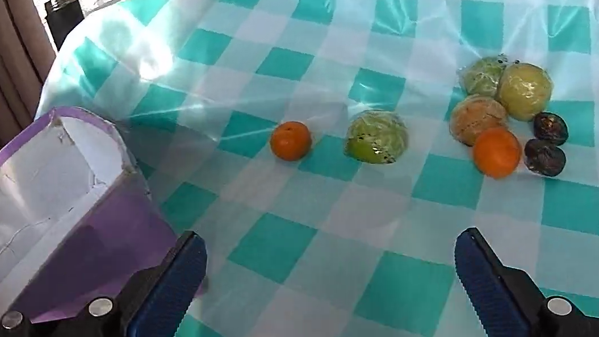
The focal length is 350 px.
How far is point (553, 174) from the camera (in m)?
0.26
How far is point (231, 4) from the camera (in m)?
0.46
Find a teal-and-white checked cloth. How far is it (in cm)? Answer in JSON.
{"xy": [386, 277], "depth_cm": 23.0}
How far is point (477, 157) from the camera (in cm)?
27.7
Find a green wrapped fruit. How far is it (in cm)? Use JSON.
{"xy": [376, 137], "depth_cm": 31.6}
